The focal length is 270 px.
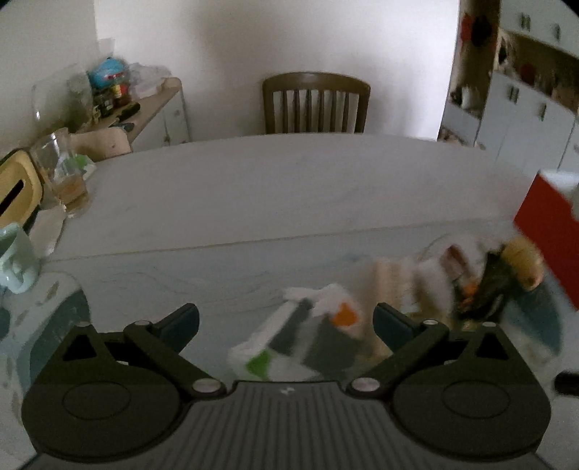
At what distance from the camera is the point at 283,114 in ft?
3.618

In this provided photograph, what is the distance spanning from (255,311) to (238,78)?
1.062 meters

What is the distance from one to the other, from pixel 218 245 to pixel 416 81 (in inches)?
50.64

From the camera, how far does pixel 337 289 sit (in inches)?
8.79

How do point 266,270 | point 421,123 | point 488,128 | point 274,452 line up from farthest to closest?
point 488,128
point 421,123
point 266,270
point 274,452

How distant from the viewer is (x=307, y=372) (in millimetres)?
176

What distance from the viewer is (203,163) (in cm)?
46.4

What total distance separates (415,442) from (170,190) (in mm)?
445

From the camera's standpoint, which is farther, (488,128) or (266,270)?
(488,128)

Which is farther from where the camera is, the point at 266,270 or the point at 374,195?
the point at 374,195

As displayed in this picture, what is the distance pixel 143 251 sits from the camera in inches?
12.41

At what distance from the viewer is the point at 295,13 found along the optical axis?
0.800m

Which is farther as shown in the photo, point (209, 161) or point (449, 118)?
point (449, 118)

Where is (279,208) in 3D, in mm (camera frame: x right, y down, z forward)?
(-9, -45, 370)

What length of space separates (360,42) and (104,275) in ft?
4.016

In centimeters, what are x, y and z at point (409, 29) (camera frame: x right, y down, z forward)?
(55.7, -96.1, 84.6)

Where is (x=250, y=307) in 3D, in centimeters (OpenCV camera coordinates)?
(-3.5, 6.5, 26.1)

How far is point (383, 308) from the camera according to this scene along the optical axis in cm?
12.6

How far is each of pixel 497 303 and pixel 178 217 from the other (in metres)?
0.409

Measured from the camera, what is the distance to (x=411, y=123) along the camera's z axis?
3.972ft

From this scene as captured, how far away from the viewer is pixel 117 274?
0.287 meters

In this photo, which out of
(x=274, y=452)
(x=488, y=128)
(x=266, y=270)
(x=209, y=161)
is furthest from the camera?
(x=488, y=128)

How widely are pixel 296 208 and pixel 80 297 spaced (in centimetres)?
31.1
